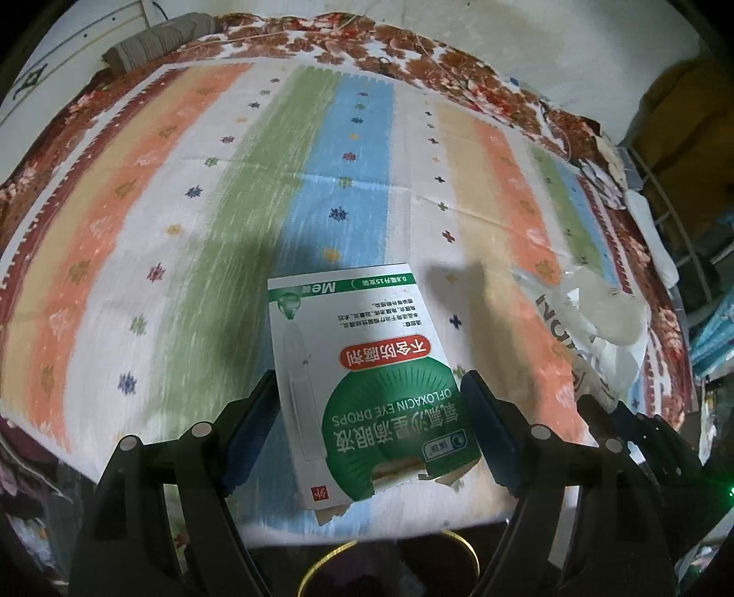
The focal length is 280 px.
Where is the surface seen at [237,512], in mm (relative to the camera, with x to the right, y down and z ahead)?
(-119, 185, 178)

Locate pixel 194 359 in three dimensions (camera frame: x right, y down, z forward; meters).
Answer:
(-0.163, 0.051, 0.219)

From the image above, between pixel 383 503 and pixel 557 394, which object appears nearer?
pixel 383 503

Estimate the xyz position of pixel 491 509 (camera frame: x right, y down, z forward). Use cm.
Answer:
(13.6, 23.3, 23.5)

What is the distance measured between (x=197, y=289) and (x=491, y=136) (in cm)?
68.0

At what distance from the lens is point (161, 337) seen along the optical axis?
21.5cm

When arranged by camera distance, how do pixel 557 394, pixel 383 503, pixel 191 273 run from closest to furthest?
pixel 383 503
pixel 191 273
pixel 557 394

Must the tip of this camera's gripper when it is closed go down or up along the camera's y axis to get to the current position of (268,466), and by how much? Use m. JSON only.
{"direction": "down", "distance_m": 0.106}

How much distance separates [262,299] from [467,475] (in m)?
0.273

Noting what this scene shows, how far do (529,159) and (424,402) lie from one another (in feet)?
2.374

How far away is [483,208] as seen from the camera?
0.409 meters

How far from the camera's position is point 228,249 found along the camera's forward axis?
0.270m

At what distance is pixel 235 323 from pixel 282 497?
16.6 cm

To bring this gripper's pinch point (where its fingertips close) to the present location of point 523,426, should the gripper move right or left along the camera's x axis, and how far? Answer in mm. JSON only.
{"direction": "right", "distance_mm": 47}

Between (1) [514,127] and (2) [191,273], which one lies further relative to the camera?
(1) [514,127]

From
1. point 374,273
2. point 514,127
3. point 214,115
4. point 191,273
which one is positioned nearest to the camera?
point 374,273

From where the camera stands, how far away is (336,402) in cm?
9.6

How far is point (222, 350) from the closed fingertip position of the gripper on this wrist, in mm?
170

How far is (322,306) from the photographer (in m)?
0.112

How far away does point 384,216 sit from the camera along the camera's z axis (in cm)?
34.1

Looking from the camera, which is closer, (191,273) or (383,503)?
(383,503)

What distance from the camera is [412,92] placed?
1.743 ft

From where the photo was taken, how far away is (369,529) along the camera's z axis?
20.2 cm

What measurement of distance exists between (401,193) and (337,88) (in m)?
0.329

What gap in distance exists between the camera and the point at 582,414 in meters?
0.153

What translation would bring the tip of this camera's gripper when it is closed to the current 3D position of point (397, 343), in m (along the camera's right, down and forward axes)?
(0.011, -0.019, -0.021)

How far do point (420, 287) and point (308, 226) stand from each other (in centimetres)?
14.5
